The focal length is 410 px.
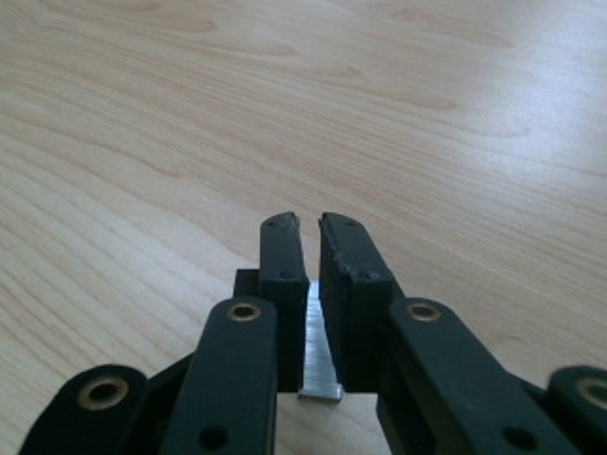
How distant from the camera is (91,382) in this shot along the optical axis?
55mm

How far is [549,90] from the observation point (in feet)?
0.654

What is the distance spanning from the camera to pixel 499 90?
7.84 inches

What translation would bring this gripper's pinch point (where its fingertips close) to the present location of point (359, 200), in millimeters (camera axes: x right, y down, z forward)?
(20, -17, 51)

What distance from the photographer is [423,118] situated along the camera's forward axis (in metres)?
0.189

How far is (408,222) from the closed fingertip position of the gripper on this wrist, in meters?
0.060

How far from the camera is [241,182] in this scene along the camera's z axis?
0.549ft

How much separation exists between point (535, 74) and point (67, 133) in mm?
223

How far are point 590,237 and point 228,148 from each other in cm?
14.4

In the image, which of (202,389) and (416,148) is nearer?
(202,389)

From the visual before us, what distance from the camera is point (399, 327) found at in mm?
66

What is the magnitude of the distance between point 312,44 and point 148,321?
6.36 inches

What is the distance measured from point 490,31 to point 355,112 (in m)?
0.097

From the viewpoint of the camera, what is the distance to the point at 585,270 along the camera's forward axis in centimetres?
15.0

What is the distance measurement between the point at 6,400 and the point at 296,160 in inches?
5.21

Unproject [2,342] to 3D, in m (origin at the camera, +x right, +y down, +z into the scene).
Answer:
(-0.100, 0.038, 0.130)

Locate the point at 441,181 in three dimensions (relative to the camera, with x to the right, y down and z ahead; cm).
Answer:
(5.5, -1.9, 17.0)

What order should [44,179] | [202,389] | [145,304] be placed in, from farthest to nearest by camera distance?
[44,179] > [145,304] > [202,389]

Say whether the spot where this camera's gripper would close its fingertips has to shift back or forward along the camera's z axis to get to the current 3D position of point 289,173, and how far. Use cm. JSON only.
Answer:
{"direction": "forward", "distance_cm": 5.8}

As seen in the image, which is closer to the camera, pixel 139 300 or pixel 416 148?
pixel 139 300

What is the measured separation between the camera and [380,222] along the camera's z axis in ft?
0.520

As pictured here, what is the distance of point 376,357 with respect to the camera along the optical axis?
0.076 meters

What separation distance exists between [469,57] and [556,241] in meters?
0.107

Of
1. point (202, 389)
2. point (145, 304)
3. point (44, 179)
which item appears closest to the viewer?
point (202, 389)

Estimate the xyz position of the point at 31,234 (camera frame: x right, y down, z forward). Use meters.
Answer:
(-0.106, 0.003, 0.153)

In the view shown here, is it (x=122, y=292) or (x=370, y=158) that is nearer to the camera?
(x=122, y=292)

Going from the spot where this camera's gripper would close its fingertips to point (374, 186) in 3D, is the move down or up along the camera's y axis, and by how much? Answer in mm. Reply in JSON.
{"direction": "up", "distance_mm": 23}
